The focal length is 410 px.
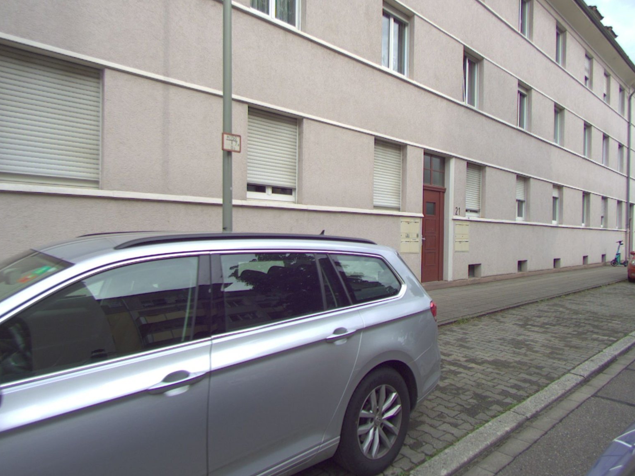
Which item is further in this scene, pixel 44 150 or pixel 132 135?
pixel 132 135

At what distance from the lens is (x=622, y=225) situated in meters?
23.8

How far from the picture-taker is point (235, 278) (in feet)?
11.7

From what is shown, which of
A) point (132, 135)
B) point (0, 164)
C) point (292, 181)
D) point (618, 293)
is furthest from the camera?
point (618, 293)

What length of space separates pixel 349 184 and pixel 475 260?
5.51 m

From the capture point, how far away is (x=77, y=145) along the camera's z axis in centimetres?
506

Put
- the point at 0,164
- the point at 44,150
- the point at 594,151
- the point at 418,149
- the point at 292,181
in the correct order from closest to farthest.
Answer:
1. the point at 0,164
2. the point at 44,150
3. the point at 292,181
4. the point at 418,149
5. the point at 594,151

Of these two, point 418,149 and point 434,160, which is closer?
point 418,149

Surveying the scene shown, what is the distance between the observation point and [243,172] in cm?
657

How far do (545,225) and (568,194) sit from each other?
2.71 m

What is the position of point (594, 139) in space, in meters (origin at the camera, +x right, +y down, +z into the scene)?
(12.66, -4.34, 19.51)

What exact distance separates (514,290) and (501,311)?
2866mm

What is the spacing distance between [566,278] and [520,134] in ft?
15.8

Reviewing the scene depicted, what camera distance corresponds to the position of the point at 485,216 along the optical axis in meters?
12.4

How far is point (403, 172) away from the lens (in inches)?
384

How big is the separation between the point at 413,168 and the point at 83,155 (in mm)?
7030

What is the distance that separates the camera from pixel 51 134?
16.0ft

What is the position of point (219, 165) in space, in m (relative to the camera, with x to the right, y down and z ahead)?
(-1.52, -1.07, 6.28)

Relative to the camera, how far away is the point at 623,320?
7.69 meters

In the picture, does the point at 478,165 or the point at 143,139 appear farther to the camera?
the point at 478,165

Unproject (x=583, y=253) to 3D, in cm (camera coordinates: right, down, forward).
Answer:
(1156, 66, 1858)

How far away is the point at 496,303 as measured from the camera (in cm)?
863

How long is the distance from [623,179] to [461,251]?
57.6 ft
